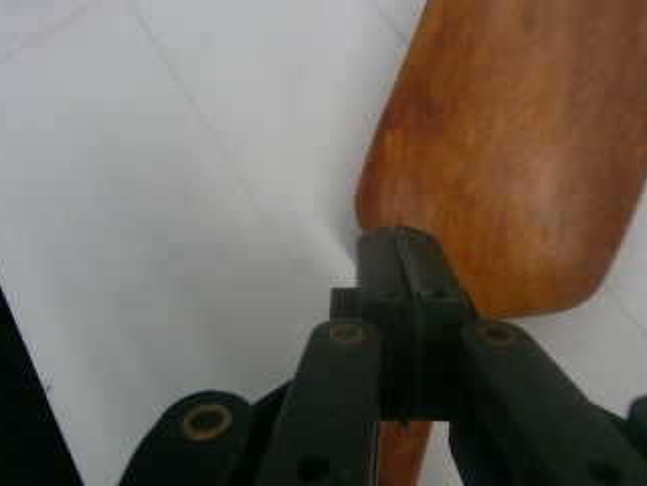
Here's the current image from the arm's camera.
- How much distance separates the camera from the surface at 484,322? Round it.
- 7 cm
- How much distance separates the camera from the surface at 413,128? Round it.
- 14 cm
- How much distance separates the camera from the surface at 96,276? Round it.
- 19 cm
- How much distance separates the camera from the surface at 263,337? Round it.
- 17 cm
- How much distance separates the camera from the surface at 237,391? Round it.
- 17 cm
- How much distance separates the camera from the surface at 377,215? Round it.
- 14 cm
